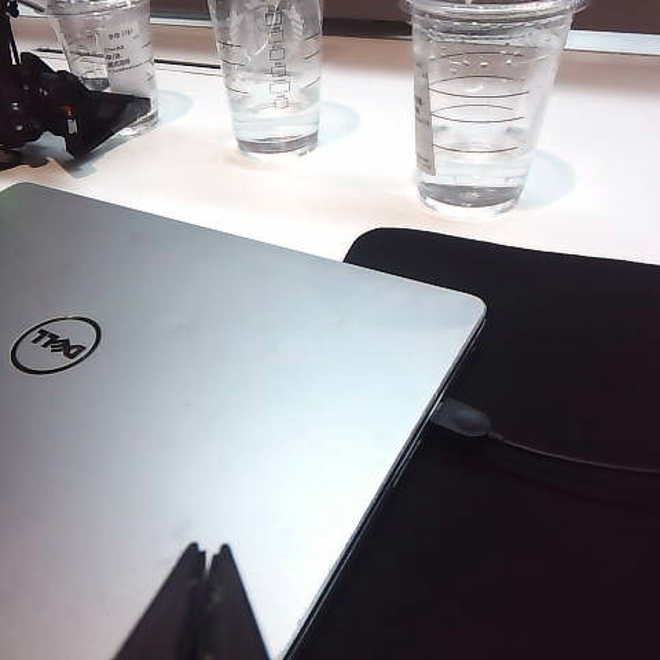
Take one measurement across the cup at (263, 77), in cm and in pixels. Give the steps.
Actual size ~ 6.8 cm
Edge pixels: (224, 77), (319, 77)
Size in pixels = 319 - 224 = 95 px
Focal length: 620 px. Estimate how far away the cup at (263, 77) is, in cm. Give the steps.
Depth = focal length * actual size / size in pixels = 620 * 6.8 / 95 = 44.4 cm
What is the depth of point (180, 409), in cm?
25.0
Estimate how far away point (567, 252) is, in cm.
34.9
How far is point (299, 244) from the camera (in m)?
0.377
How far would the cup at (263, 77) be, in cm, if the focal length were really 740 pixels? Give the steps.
Depth = focal length * actual size / size in pixels = 740 * 6.8 / 95 = 53.0 cm
